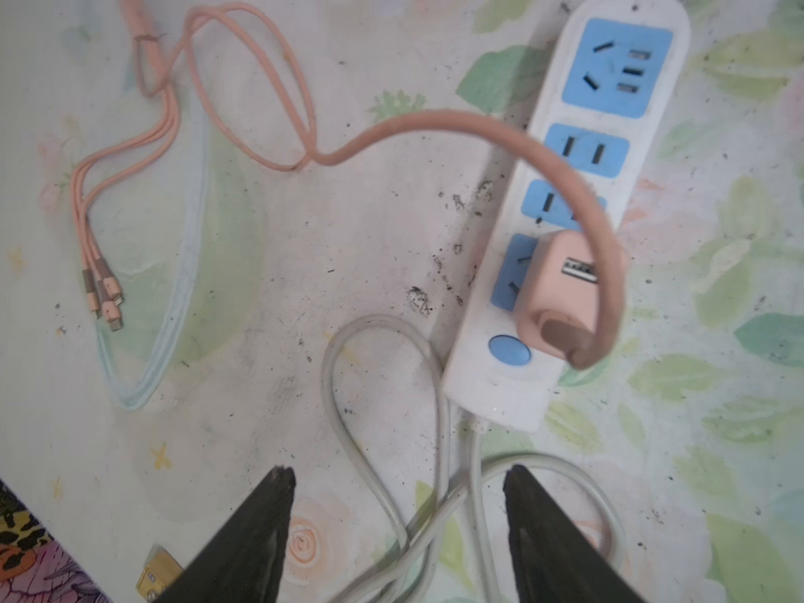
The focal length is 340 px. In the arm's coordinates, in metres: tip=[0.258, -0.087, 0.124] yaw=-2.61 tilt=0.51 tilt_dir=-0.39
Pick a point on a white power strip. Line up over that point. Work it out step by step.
White power strip: pixel (499, 380)
Spot straight below the gripper: (450, 388)
Error right in the image ~ 0.024 m
Error up in the image ~ 0.006 m
Image right, in the arm's axes = (cos(yaw), sin(yaw)) = (cos(-2.61), sin(-2.61)) = (-0.862, -0.507)
Image up, in the arm's axes = (-sin(yaw), cos(yaw)) = (0.507, -0.862)
Move = error right * image right + error up * image up = 0.024 * (-0.862, -0.507) + 0.006 * (0.507, -0.862) = (-0.018, -0.017) m
Target = tip + move = (0.258, -0.087) + (-0.018, -0.017) = (0.240, -0.104) m
Length of the move = sqrt((-0.018)**2 + (-0.017)**2) = 0.025 m
Already lined up (within 0.02 m)? 0.025 >= 0.02, so no
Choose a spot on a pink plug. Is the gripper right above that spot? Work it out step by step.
Pink plug: pixel (552, 295)
Spot straight below the gripper: (450, 388)
Error right in the image ~ 0.042 m
Error up in the image ~ 0.048 m
Image right, in the arm's axes = (cos(yaw), sin(yaw)) = (cos(-2.61), sin(-2.61)) = (-0.862, -0.507)
Image up, in the arm's axes = (-sin(yaw), cos(yaw)) = (0.507, -0.862)
Move = error right * image right + error up * image up = 0.042 * (-0.862, -0.507) + 0.048 * (0.507, -0.862) = (-0.012, -0.063) m
Target = tip + move = (0.258, -0.087) + (-0.012, -0.063) = (0.246, -0.150) m
Length of the move = sqrt((-0.012)**2 + (-0.063)**2) = 0.064 m
Lined up (within 0.02 m)? 0.064 >= 0.02, so no
